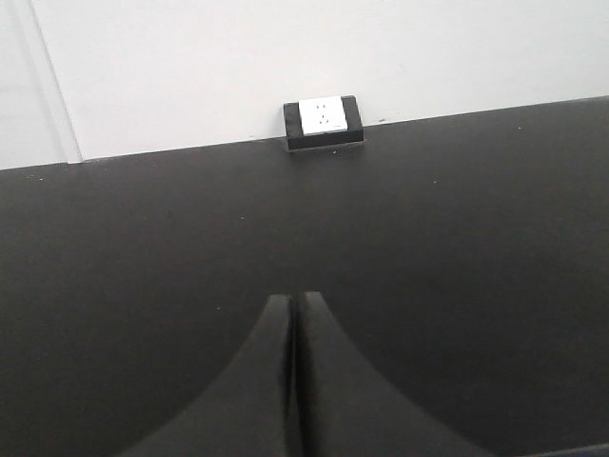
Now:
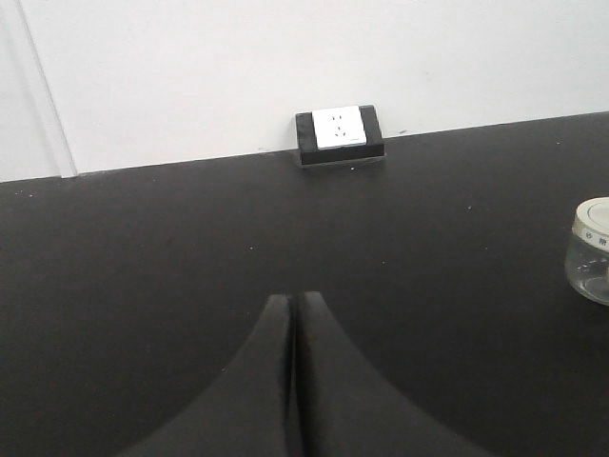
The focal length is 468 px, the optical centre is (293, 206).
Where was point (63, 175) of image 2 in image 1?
[70, 161]
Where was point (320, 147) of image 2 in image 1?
[305, 133]
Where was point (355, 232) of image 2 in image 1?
[334, 204]
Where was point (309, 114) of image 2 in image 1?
[296, 104]
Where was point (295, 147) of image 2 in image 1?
[283, 134]
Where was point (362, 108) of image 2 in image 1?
[343, 98]
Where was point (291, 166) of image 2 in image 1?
[279, 151]
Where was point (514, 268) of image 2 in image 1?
[467, 230]
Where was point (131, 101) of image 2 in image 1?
[132, 92]
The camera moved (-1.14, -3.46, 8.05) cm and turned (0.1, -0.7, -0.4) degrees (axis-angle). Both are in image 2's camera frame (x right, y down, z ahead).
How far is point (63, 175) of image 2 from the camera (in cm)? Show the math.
In image 1: (70, 161)
Lens distortion: small
Corrected for the turn = (70, 161) rotated by (-0.1, 0.7, 0.4) degrees = (77, 161)
Disparity in x = 77 − 63 = 14 px
Pixels from centre = 77 − 293 = -216 px
Depth = (focal length × move right − pixels from centre × move ahead) ÷ disparity = (468 × (-1.14) − (-216) × 8.05) ÷ 14 = (-533.52 − (-1738.8)) ÷ 14 = 1205.28 ÷ 14 = 86.1 cm
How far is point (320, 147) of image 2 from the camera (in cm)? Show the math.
In image 1: (305, 133)
Lens distortion: small
Corrected for the turn = (305, 133) rotated by (-0.1, 0.7, 0.4) degrees = (311, 134)
Disparity in y = 134 − 147 = -13 px
Pixels from centre = 134 − 206 = -72 px
Depth = (focal length × move down − pixels from centre × move ahead) ÷ disparity = (468 × (-3.46) − (-72) × 8.05) ÷ (-13) = (-1619.28 − (-579.6)) ÷ (-13) = -1039.68 ÷ (-13) = 80.0 cm
